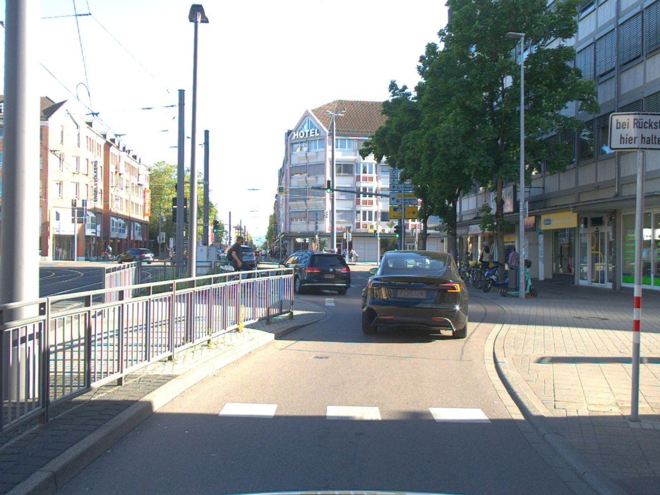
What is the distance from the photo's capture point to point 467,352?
33.0 ft

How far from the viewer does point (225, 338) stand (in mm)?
9932

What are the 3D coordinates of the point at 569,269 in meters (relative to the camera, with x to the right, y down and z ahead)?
(11.91, 1.03, 33.35)

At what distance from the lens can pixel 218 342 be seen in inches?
382

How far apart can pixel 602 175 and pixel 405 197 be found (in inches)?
756

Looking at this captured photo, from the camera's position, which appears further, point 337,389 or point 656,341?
point 656,341

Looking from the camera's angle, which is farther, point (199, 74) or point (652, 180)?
point (652, 180)

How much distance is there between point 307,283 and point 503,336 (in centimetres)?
1066

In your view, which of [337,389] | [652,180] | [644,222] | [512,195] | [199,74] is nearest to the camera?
[337,389]

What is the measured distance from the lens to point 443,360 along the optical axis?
9.37m

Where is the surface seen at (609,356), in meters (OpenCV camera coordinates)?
(4.15, 1.54, 9.99)

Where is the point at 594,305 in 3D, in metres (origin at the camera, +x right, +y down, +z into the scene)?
(7.65, 1.59, 19.42)

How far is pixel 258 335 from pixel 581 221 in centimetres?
2282

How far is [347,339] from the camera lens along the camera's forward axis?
11171 mm

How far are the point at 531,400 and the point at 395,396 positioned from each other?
1392mm

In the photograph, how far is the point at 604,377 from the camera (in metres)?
8.15

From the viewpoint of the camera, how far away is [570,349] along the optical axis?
1052 cm

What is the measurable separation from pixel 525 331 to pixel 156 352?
7235mm

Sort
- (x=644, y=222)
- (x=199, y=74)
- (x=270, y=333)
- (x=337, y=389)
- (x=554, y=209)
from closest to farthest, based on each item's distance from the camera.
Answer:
1. (x=337, y=389)
2. (x=199, y=74)
3. (x=270, y=333)
4. (x=644, y=222)
5. (x=554, y=209)

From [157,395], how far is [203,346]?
301 cm

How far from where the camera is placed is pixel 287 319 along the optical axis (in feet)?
43.7

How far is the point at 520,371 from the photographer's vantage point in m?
8.56

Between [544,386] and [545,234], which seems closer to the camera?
[544,386]
